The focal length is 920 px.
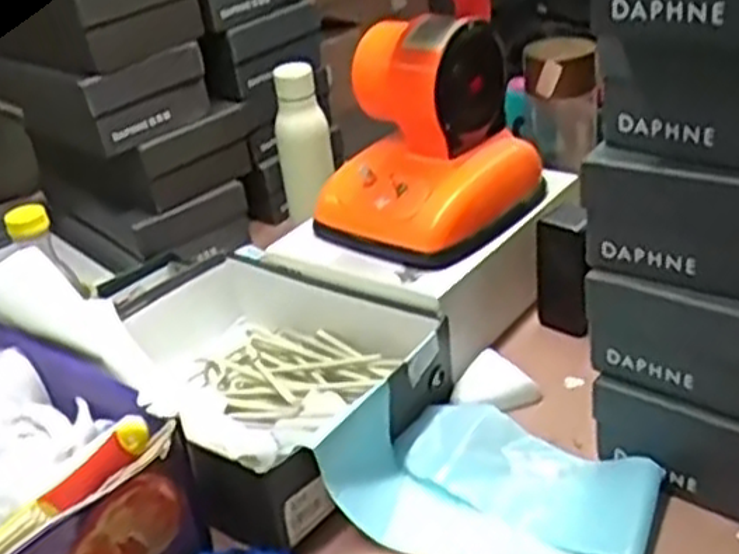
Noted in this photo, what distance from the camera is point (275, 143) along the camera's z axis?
114.5cm

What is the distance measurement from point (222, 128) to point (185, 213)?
0.382ft

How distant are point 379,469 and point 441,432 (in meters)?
0.064

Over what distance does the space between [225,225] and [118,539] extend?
0.594m

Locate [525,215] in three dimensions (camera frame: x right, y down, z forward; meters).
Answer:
(0.161, -0.064, 0.951)

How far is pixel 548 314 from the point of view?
0.948 m

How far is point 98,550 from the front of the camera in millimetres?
649

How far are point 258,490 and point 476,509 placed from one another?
0.181 metres

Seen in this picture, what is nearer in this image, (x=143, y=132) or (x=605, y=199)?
(x=605, y=199)

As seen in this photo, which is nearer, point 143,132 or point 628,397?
point 628,397

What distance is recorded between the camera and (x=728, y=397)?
67.5 centimetres

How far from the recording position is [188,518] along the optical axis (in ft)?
2.316

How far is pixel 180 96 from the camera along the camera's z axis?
1.095 m

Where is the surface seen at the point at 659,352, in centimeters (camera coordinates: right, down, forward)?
(22.2, 5.8, 69.8)

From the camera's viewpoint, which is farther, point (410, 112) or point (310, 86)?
point (310, 86)

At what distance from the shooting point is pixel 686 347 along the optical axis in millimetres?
681

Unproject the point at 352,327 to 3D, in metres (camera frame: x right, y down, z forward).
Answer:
(-0.017, 0.050, 0.918)

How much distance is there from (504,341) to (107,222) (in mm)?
531

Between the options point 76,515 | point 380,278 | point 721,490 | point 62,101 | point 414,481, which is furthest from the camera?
point 62,101

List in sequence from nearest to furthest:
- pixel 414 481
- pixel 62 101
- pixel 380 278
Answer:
1. pixel 414 481
2. pixel 380 278
3. pixel 62 101

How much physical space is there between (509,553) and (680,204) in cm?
30.8

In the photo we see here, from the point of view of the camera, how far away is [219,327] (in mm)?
1021

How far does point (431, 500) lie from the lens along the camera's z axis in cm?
78.0
